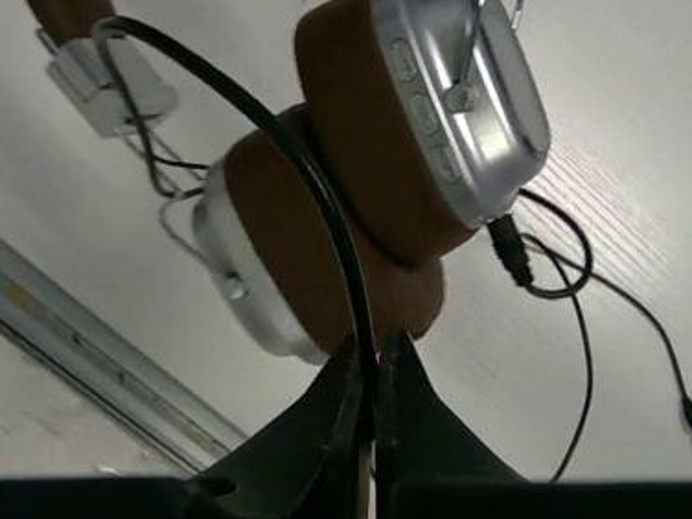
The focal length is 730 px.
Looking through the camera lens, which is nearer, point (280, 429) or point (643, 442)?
point (280, 429)

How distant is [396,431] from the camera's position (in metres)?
0.09

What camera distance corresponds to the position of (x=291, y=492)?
71 mm

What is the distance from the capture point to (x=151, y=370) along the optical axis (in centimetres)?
37.3

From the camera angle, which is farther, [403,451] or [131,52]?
[131,52]

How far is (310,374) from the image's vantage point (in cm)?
38.1

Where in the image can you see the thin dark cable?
[306, 155]

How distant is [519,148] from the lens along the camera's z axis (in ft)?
0.58

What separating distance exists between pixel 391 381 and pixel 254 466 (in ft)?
0.11

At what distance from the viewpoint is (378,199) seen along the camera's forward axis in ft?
0.58

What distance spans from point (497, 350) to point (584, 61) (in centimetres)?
16.6

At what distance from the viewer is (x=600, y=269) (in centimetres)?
39.5

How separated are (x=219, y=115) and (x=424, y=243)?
216mm

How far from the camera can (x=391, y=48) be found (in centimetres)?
16.8

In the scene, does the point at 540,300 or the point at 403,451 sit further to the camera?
the point at 540,300

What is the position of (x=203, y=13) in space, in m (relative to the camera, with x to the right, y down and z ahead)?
(-0.071, -0.123, 0.367)

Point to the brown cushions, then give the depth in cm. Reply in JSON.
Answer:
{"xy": [356, 127], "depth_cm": 17.4}

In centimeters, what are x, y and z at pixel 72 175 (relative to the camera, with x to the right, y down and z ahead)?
(-13.2, -4.1, 36.4)

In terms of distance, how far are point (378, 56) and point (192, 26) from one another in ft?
0.74
